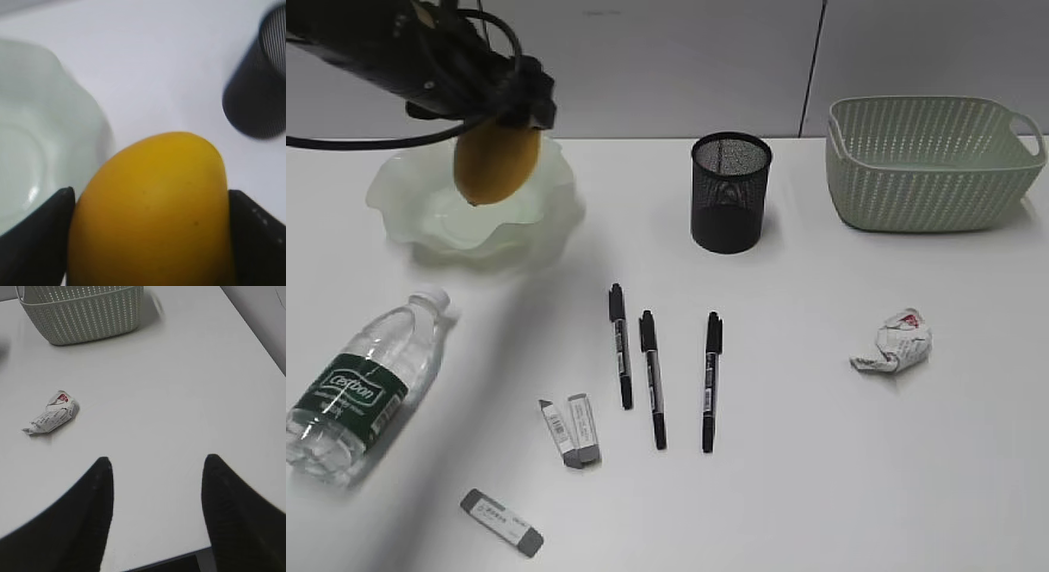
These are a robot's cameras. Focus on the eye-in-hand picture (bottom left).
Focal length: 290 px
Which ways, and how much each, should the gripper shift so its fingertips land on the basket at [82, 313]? 10.8 cm left, 3.3 cm up, 37.9 cm forward
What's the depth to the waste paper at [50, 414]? 38.2 cm
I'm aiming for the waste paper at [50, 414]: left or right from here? left
